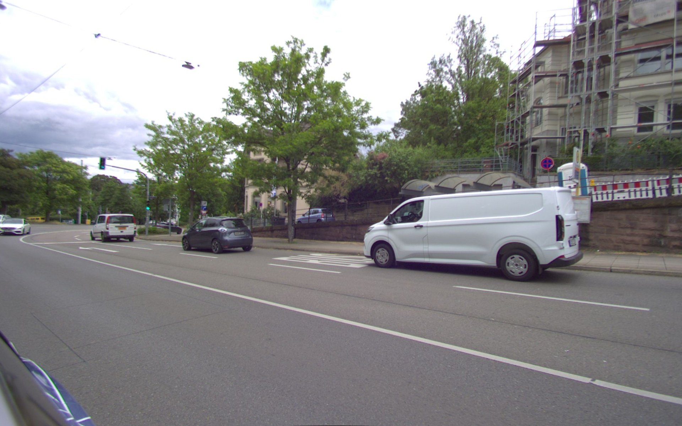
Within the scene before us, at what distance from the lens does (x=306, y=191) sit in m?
19.1

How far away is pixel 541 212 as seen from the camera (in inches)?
288

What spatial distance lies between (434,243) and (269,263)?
17.4ft

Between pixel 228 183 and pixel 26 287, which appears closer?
pixel 26 287

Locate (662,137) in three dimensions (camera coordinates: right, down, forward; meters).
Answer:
(16.88, -3.72, 18.31)

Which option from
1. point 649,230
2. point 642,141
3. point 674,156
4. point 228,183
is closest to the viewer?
point 649,230

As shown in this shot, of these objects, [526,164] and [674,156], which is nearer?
[674,156]

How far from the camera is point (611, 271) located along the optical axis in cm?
821

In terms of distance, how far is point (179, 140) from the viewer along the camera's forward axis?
79.0 feet

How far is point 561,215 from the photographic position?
23.2 ft

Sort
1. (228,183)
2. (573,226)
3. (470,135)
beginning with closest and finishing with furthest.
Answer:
1. (573,226)
2. (228,183)
3. (470,135)

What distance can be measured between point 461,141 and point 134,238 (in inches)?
1096

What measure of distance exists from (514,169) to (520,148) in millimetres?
7440

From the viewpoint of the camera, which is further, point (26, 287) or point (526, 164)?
point (526, 164)

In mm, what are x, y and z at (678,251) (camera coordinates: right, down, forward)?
(10316, 1163, 10663)

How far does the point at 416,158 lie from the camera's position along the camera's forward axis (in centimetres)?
2549

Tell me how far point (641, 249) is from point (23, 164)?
76066mm

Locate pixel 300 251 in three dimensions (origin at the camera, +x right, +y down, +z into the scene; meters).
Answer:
(-1.52, 1.67, 15.42)

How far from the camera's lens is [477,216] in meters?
8.17

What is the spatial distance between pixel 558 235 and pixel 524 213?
0.78 m

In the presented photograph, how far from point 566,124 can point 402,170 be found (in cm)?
1108

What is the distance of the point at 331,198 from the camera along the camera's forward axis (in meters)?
31.5

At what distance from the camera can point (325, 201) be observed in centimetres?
3222
